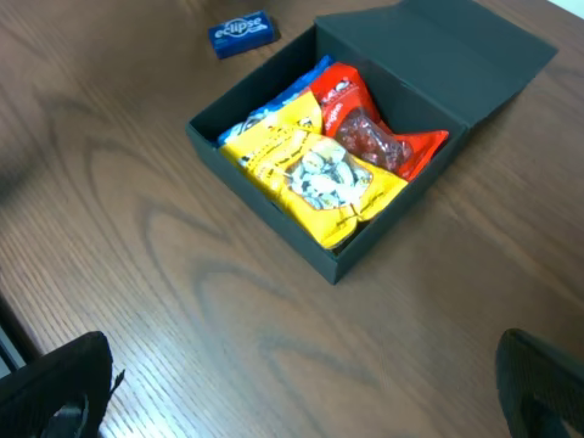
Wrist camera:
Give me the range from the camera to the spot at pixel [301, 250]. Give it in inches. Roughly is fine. 15
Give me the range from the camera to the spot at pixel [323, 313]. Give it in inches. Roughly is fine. 15
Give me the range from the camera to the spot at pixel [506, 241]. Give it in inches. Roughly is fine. 16
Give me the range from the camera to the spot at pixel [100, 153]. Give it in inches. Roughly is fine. 18
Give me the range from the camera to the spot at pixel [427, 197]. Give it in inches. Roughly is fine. 16
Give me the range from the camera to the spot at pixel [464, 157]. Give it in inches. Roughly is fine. 17
